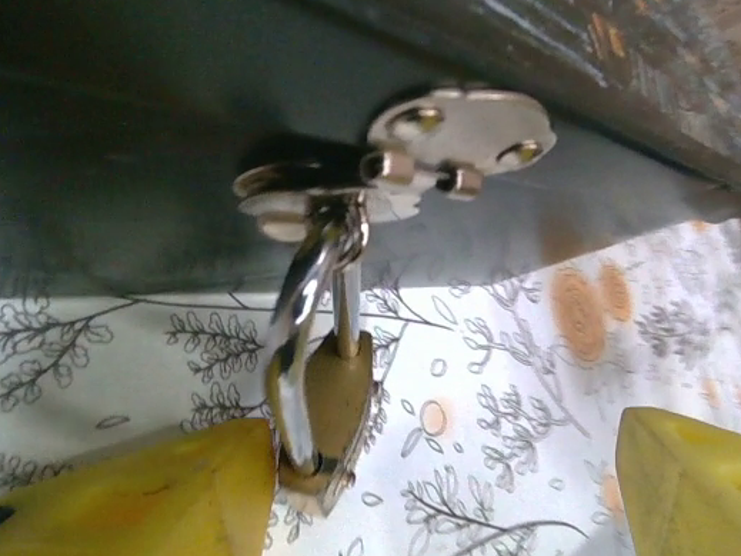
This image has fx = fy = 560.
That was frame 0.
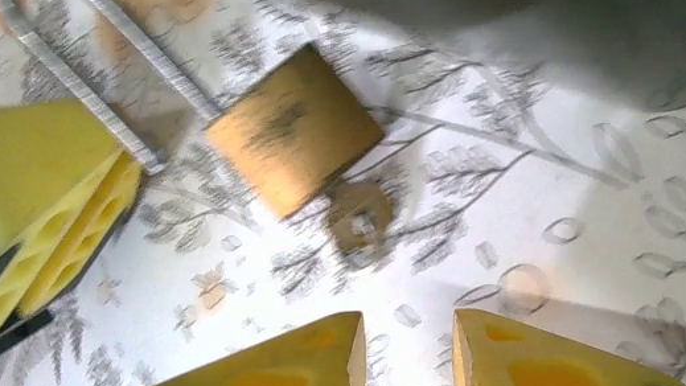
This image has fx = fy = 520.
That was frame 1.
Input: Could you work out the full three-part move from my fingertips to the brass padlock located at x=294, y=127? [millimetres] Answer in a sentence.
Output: Reaching the brass padlock located at x=294, y=127 means the fingers travel 23 millimeters left, 29 millimeters up and 28 millimeters forward.
